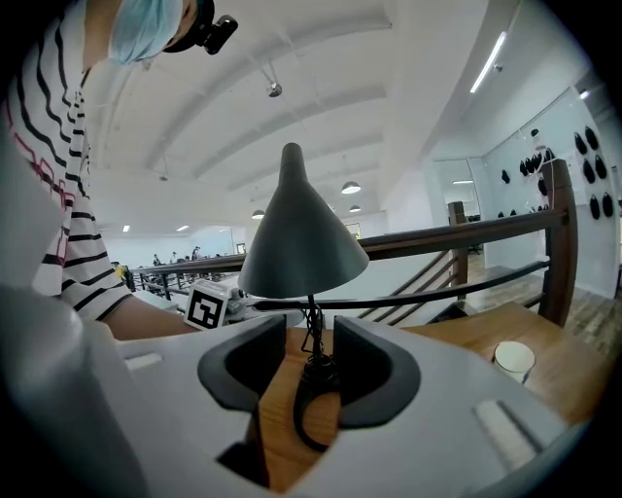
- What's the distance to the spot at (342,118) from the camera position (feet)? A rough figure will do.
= 9
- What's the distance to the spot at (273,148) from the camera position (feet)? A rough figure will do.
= 12
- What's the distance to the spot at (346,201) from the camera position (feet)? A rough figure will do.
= 22
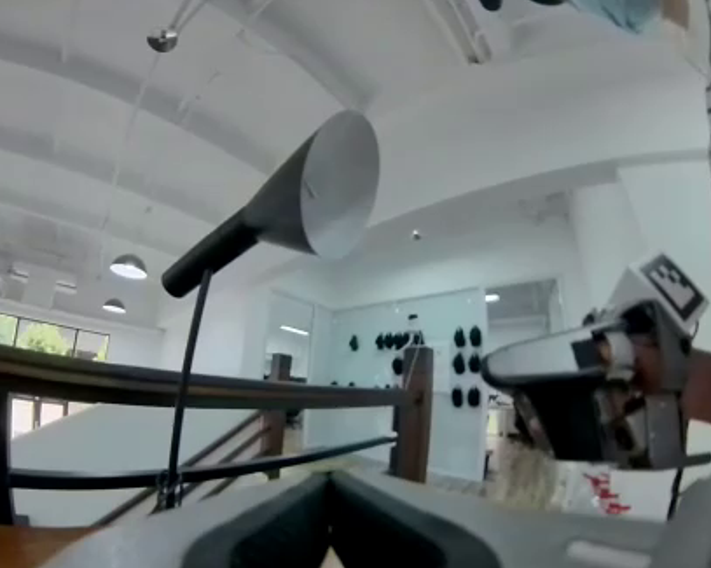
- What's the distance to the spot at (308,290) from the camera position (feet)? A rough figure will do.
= 15
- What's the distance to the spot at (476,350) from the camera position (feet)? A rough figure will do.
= 11
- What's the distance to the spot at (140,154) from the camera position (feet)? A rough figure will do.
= 10
